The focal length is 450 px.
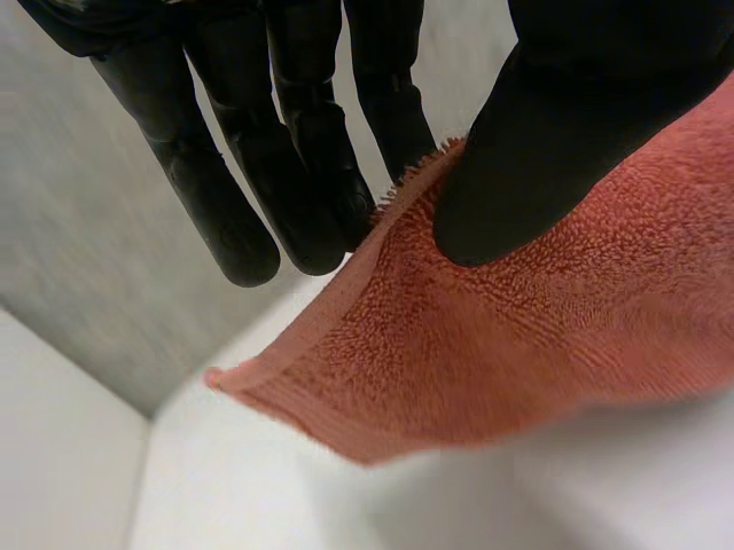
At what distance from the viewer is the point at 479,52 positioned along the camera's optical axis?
2.331ft

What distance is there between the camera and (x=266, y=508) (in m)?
0.354

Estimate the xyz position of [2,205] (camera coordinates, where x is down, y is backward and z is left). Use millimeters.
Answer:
(-90, -550, 450)

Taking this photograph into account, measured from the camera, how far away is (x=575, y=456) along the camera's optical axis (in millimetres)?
233

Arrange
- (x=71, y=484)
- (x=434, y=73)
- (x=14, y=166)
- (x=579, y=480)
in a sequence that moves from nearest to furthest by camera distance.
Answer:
(x=579, y=480), (x=71, y=484), (x=14, y=166), (x=434, y=73)

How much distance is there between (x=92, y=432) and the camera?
528 mm

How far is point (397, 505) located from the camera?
0.280 meters

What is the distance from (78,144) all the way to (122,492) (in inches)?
16.57

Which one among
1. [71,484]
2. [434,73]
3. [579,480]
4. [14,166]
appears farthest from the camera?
[434,73]

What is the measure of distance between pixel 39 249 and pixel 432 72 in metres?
0.606

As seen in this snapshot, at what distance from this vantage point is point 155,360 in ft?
2.151

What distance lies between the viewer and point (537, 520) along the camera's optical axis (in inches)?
8.75

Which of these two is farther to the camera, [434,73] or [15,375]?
[434,73]

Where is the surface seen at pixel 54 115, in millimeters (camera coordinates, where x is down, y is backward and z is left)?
(-201, -546, 384)

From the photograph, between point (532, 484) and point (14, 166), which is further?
point (14, 166)

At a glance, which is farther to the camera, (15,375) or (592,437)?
(15,375)

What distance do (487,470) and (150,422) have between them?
55.3 cm

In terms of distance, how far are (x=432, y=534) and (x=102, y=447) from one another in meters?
0.446

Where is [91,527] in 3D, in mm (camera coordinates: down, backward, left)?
(238, -425, 264)

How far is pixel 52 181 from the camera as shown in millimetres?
561

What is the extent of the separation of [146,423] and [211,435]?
20.4 cm

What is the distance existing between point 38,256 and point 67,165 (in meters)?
0.123

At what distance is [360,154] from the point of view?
68.7 cm
